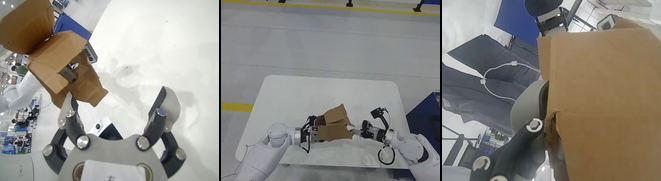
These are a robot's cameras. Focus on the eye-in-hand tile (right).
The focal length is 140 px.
Q1. I want to know how far point (455, 26) is from the carton near (628, 121). [millimeters]
A1. 349 millimetres

Q2. Depth estimate for point (455, 26), please. [millimeters]
A2. 283 millimetres

Q3. How far into the scene is the carton near (628, 121), counting from the camera (millimeters)?
A3. 66 millimetres

Q4. the camera and point (537, 125) less than 190 millimetres apart? Return a boolean.
A4. True

Q5. Compute the depth of point (530, 126) in camera coordinates. [millimeters]
A5. 78 millimetres

Q6. Tell me the distance between point (530, 126) and point (537, 125). [millimeters]
A6. 4 millimetres

Q7. For point (601, 110) and point (532, 41), whose distance to the camera is larger?
A7. Point (532, 41)

Q8. From where this photo was taken, how far away is point (658, 124) (millimeters)?
A8. 64 millimetres

